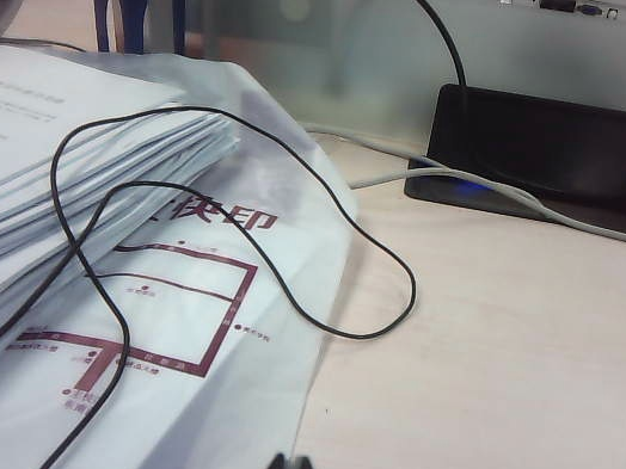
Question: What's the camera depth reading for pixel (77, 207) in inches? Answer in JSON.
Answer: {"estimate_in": 12.4}

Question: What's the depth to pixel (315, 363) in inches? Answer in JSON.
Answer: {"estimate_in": 12.6}

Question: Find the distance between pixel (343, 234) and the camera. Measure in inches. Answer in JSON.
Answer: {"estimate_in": 15.8}

